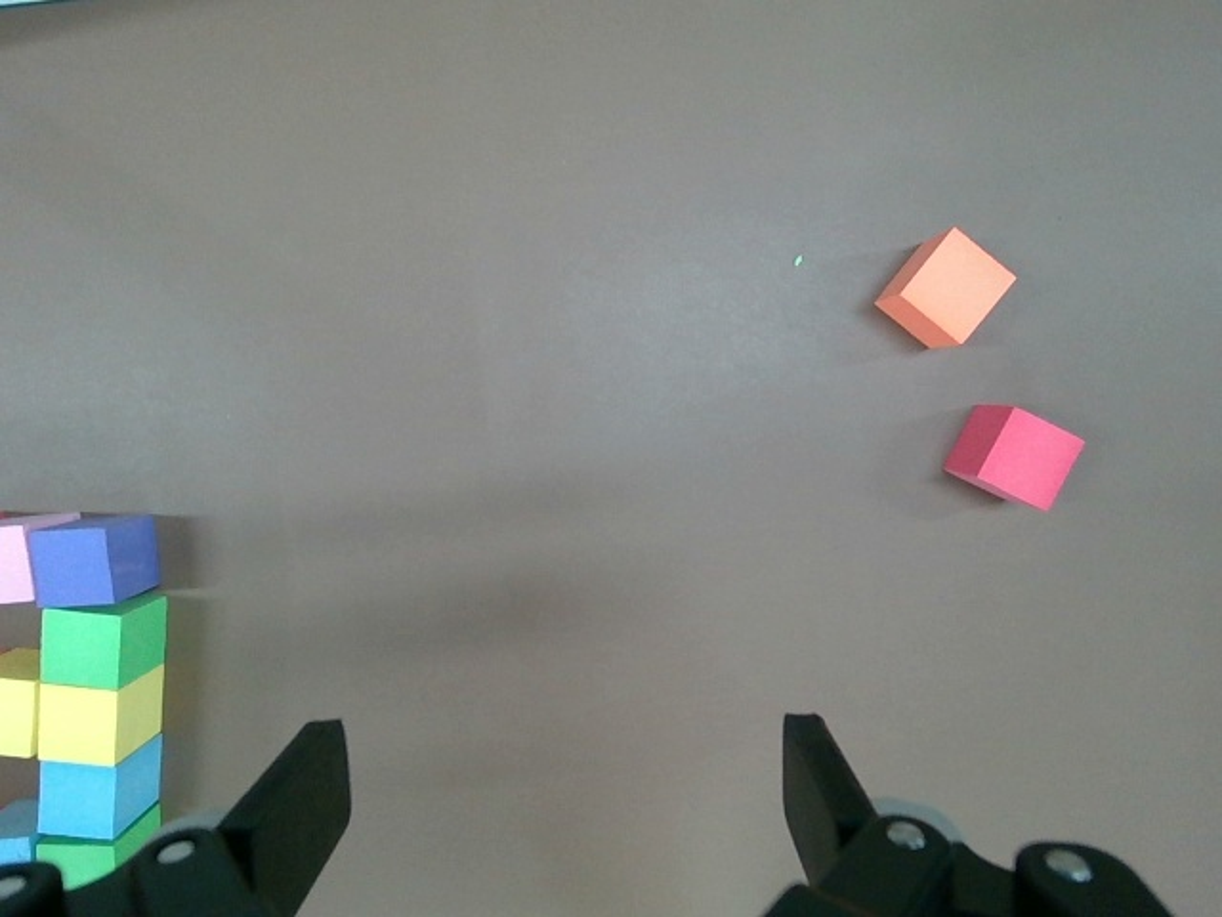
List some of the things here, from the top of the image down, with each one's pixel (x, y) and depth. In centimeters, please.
1. orange cube: [949, 285], 53.4 cm
2. pink cube: [1007, 451], 54.9 cm
3. dark blue cube: [88, 560], 55.0 cm
4. pink cube: [16, 577], 54.2 cm
5. green cube: [113, 646], 55.8 cm
6. yellow cube: [100, 726], 56.1 cm
7. light blue cube: [79, 801], 56.7 cm

